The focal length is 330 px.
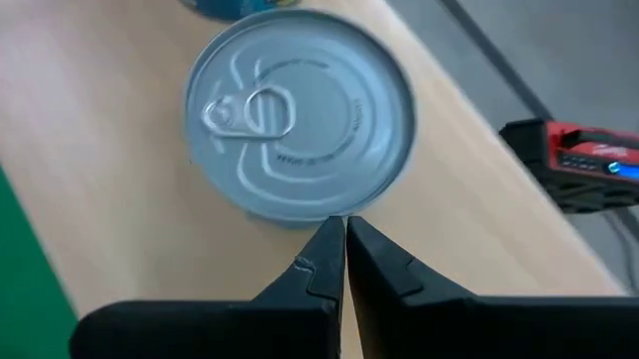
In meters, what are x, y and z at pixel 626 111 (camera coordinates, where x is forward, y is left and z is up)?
(1.421, -1.342, 0.297)

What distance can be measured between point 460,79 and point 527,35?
428 millimetres

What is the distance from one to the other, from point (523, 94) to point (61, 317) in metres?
1.658

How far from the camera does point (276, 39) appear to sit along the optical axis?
0.450 feet

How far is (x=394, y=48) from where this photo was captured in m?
0.170

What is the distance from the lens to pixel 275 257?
13.6 centimetres

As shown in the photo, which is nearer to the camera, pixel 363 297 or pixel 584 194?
pixel 363 297

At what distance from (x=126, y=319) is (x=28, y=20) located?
186 mm

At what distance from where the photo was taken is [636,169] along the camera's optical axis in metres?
0.861

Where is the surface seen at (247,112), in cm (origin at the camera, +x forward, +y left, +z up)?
(13.6, 3.0, 2.8)

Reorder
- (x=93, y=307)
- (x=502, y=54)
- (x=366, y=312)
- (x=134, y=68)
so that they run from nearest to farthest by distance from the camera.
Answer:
(x=366, y=312) < (x=93, y=307) < (x=134, y=68) < (x=502, y=54)

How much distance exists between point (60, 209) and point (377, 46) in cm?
14.6

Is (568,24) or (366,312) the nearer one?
(366,312)

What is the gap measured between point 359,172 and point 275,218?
0.038m

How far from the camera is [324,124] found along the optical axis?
0.134 metres

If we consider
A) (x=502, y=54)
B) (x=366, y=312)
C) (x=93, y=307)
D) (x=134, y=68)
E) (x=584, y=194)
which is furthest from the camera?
(x=502, y=54)

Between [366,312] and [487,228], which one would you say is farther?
[487,228]

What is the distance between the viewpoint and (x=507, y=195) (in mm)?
156

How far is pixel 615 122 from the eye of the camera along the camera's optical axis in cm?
140.1

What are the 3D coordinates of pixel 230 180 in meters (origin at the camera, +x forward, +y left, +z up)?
(0.129, 0.035, 0.000)

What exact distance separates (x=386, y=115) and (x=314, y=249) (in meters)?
0.076

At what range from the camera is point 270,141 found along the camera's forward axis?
13.4cm

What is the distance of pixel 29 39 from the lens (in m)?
0.148
